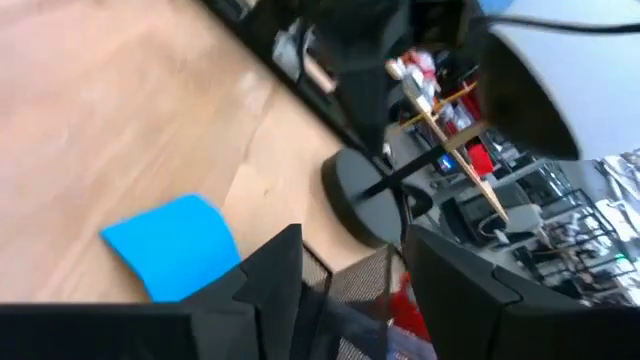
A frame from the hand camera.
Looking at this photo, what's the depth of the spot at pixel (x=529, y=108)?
Approximately 31.0 centimeters

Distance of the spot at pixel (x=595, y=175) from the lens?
Approximately 464.5 centimeters

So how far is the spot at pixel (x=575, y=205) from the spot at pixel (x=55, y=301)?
Approximately 595.7 centimeters

